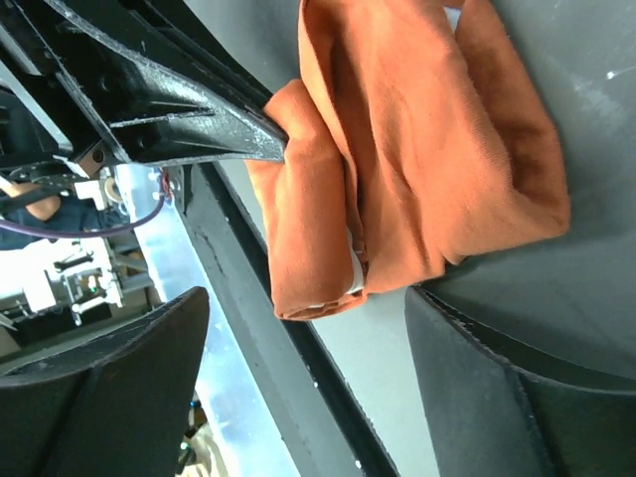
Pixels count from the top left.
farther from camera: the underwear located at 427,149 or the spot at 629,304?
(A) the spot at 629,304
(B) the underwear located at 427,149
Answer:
B
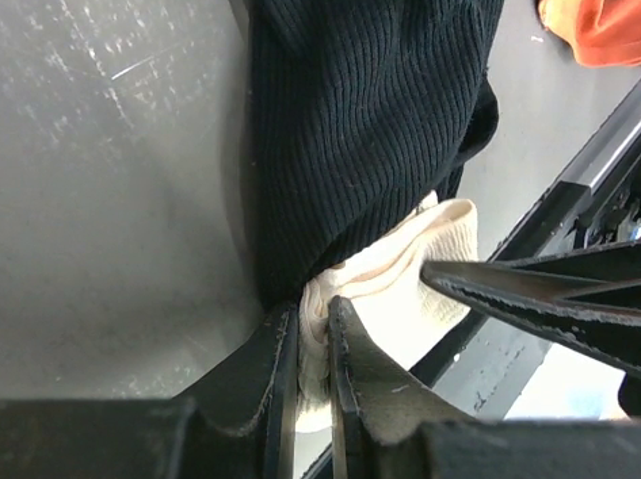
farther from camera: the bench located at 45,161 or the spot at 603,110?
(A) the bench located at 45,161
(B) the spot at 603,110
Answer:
B
